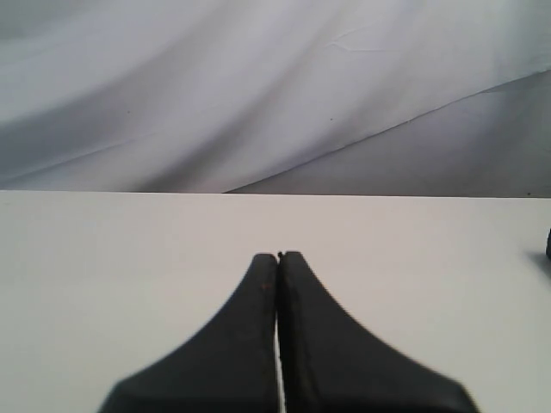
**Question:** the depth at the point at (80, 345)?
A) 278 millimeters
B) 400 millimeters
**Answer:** B)

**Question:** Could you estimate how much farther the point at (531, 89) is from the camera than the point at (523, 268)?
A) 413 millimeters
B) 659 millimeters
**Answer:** A)

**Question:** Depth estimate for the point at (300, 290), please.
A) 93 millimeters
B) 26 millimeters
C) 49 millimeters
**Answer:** A)

